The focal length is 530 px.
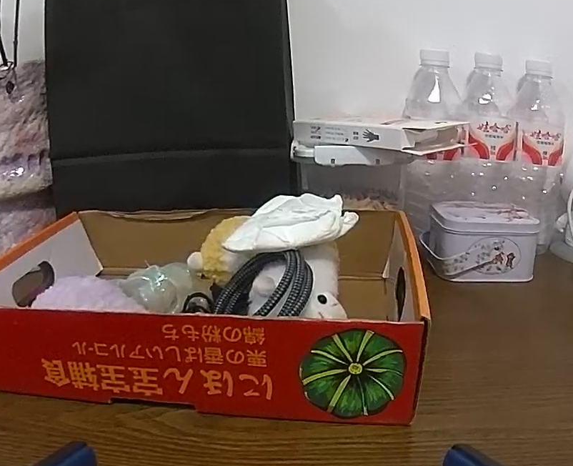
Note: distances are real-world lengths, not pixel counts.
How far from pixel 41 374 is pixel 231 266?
0.153 meters

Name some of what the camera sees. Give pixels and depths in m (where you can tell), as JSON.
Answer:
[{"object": "coiled braided cable", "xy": [262, 277]}, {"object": "tin", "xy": [481, 239], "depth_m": 0.484}, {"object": "black paper bag", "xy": [169, 70], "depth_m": 0.484}, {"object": "yellow plush", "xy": [216, 242]}, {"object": "red cardboard box", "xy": [156, 370], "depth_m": 0.298}]

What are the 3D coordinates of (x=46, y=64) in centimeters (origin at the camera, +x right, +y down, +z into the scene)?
(-24.3, -18.3, 49.3)

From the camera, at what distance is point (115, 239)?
523 millimetres

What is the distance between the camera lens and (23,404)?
313 mm

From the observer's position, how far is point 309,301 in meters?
0.323

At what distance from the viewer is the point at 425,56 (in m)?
0.540

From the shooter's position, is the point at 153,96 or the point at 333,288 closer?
the point at 333,288

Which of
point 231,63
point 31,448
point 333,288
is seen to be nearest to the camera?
point 31,448

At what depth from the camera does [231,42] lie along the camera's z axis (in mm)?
468

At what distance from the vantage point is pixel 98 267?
0.529 metres

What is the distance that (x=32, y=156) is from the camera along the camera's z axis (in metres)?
0.521

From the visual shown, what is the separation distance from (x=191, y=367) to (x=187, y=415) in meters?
0.036

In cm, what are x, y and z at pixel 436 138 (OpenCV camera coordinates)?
(13.7, -9.0, 47.0)

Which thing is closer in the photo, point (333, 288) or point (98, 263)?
point (333, 288)

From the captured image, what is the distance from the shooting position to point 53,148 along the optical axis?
517 mm

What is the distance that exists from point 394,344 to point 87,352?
181 mm

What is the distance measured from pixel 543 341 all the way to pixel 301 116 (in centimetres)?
36.0
